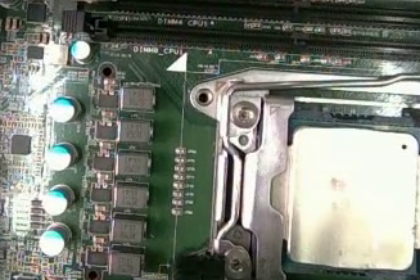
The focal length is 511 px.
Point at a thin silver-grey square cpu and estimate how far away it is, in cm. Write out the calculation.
Position in the image: (351, 196)
Edges: (355, 129), (355, 269)
Size in the image = 269 - 129 = 140 px
Physical size ≈ 4.2 cm
Depth = focal length * physical size / size in the image = 511 * 4.2 / 140 = 15.3 cm
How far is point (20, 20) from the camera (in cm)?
16.9
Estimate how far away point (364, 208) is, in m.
0.153
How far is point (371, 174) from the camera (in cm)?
15.3
